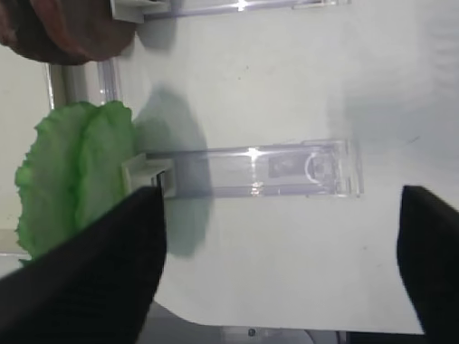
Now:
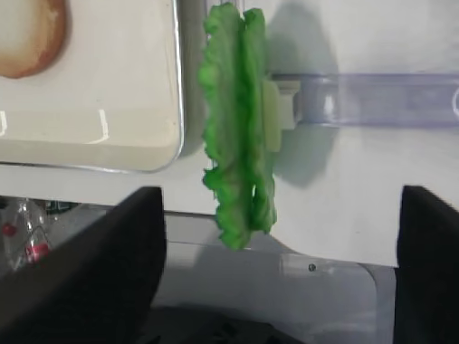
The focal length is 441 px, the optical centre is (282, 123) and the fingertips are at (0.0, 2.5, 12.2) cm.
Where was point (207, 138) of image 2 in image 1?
[20, 231]
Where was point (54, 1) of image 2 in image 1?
out of view
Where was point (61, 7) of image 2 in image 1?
out of view
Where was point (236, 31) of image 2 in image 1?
[80, 127]
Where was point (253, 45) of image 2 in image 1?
[95, 138]
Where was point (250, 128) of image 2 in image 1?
[76, 215]
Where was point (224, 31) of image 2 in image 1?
[55, 132]
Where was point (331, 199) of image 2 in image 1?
[214, 267]
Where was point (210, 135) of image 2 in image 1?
[22, 229]
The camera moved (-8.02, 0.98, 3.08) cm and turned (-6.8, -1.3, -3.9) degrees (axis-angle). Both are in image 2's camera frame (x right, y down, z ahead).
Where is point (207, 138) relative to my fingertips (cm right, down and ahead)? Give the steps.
In image 1: (20, 231)
Lens distortion: small
Corrected for the turn = (20, 231) rotated by (6.8, 1.3, 3.9) degrees = (33, 159)
Disparity in x = 33 - 207 = -174 px
Pixels from centre = 33 - 282 = -249 px
Depth = (focal length * move right - pixels from centre * move ahead) / disparity = (441 * (-8.02) - (-249) * 3.08) / (-174) = (-3536.82 - (-766.92)) / (-174) = -2769.9 / (-174) = 15.9 cm
Right of the camera = (x - centre x) * depth / focal length = (207 - 282) * 15.9 / 441 = -2.7 cm
Down from the camera = (y - centre y) * depth / focal length = (138 - 123) * 15.9 / 441 = 0.5 cm
Offset = (right, down, depth) - fingertips = (-2.7, 0.5, 15.9) - (0.0, 2.5, 12.2) = (-2.7, -2.0, 3.7) cm
If I closed now, would that point be between the fingertips? no
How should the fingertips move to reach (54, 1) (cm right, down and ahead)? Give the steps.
In image 1: out of view, so can't triangulate
Estimated depth: about 29.2 cm
Right of the camera: about -14.9 cm
Down from the camera: about -8.0 cm
Offset = (right, down, depth) - fingertips = (-14.9, -8.0, 29.2) - (0.0, 2.5, 12.2) = (-14.9, -10.5, 17.0) cm
If I closed now, would that point be between the fingertips? no
